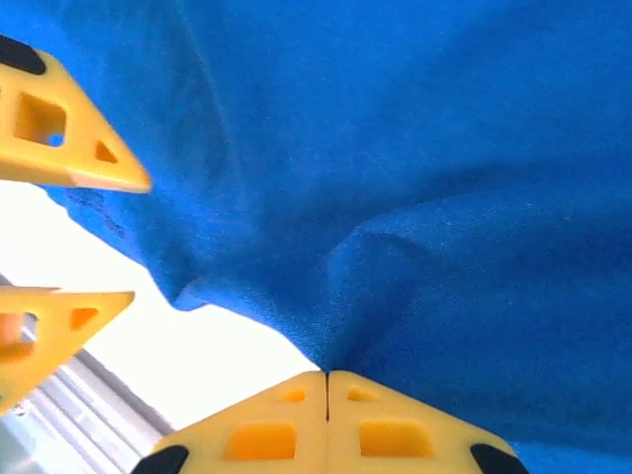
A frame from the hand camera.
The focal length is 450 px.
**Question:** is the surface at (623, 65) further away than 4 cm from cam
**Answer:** Yes.

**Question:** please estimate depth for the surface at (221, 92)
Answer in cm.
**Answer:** 14.2

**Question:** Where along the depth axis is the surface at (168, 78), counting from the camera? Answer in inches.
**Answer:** 6.2

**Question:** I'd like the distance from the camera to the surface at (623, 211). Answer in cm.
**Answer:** 9.1

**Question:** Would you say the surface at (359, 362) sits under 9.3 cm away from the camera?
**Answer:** No.

